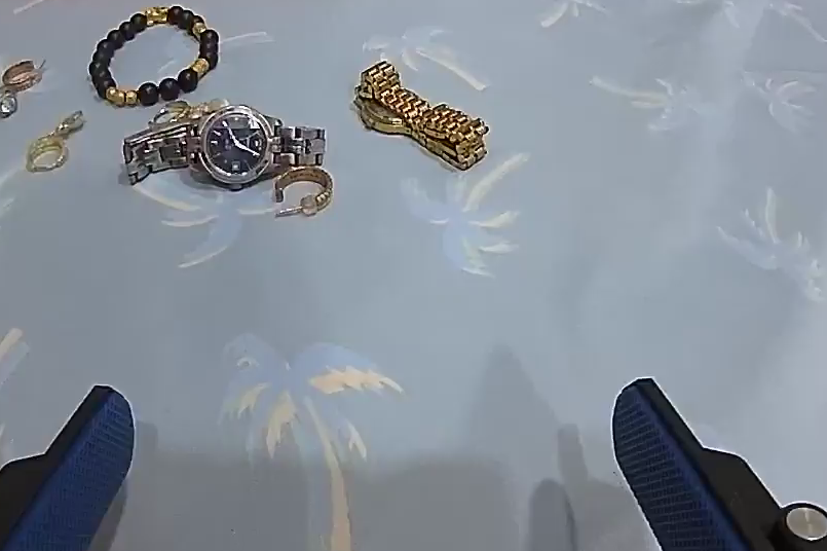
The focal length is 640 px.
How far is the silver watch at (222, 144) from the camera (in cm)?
21.1
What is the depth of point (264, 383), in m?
0.148
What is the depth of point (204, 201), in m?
0.191
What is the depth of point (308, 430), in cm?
14.0
